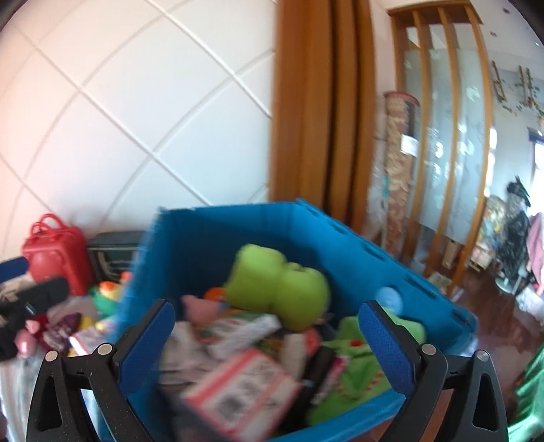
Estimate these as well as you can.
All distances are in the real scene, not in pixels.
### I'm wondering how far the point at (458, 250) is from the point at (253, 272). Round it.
294 centimeters

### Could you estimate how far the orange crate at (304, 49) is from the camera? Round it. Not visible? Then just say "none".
none

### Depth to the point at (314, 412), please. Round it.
22 centimeters

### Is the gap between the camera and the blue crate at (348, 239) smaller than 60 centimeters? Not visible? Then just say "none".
yes

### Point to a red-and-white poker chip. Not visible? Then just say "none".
none

